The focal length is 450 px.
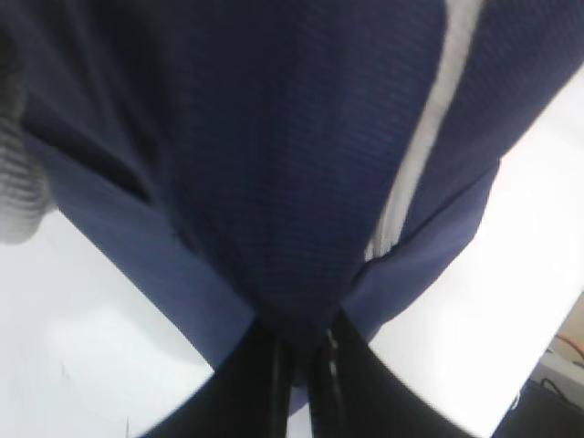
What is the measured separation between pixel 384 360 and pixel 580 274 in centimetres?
13.8

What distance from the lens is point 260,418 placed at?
2.57 inches

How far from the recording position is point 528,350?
0.875ft

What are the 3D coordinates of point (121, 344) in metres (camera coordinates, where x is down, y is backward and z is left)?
(0.075, -0.242, 0.091)

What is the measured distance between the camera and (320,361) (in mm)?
85

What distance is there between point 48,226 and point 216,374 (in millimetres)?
213

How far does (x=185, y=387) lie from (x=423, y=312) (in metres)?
0.140

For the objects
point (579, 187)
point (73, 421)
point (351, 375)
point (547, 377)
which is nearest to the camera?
point (351, 375)

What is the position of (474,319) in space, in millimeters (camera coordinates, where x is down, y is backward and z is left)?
(68, -267, -108)

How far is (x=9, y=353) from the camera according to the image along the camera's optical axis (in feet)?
0.771

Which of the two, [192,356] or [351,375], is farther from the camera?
[192,356]

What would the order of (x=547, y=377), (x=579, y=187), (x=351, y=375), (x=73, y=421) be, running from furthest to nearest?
(x=547, y=377) > (x=579, y=187) > (x=73, y=421) > (x=351, y=375)

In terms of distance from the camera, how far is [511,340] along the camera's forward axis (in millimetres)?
267

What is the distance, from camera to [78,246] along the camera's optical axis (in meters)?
0.252

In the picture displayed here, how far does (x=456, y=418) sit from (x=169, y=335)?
16.6 cm

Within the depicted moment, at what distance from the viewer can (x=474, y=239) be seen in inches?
10.98

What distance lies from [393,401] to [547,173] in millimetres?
276

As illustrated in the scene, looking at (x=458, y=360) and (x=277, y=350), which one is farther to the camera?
(x=458, y=360)

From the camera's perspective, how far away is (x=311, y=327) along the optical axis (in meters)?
0.097

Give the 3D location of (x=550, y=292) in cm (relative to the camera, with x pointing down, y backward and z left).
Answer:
(5.4, -27.7, -15.8)

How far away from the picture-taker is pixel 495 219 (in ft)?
0.931

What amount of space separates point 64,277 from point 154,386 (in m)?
0.077

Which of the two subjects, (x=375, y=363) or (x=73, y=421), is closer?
(x=375, y=363)
